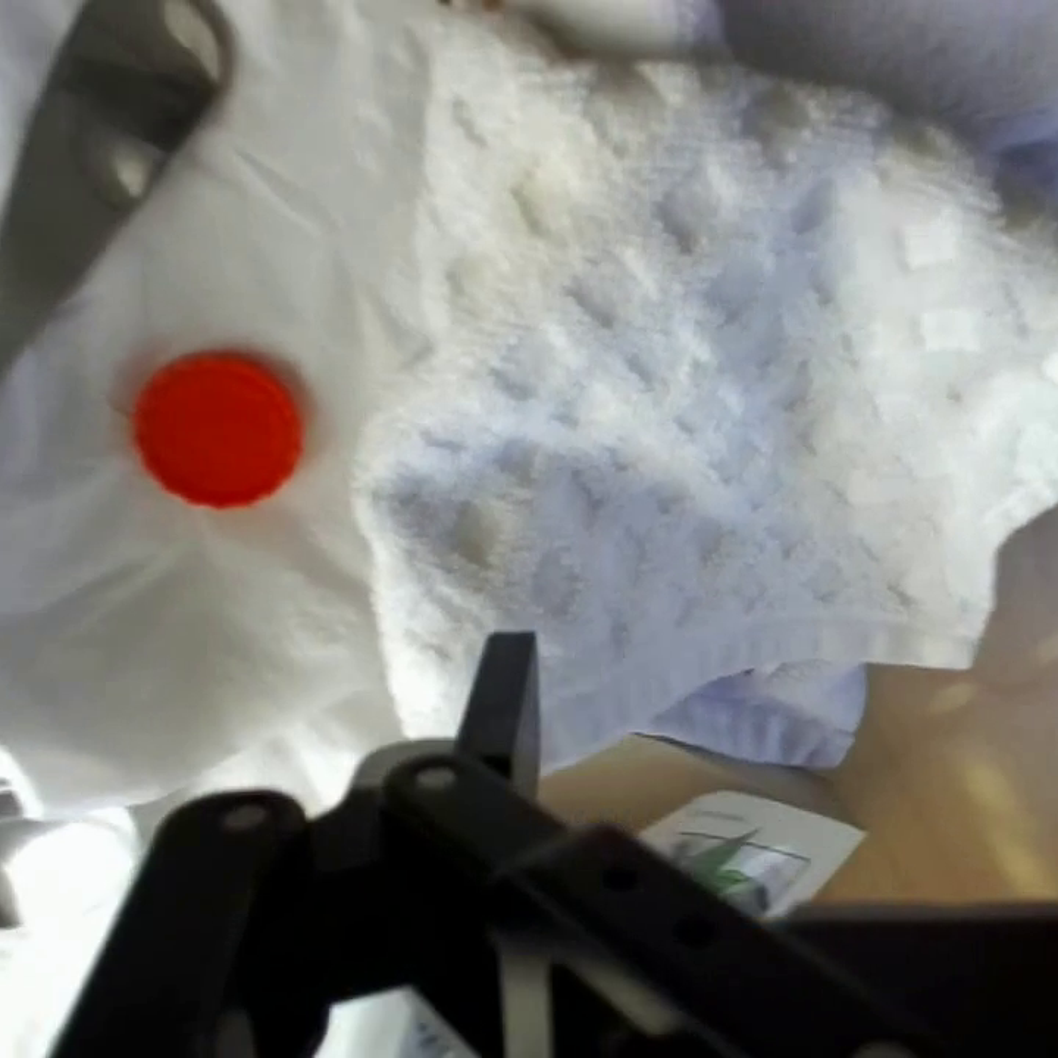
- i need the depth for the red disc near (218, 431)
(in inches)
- 8.9 in
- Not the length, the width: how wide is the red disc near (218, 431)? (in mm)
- 34 mm
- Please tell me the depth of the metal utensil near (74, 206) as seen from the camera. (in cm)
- 20.1 cm
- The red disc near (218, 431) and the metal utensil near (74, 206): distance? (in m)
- 0.050 m
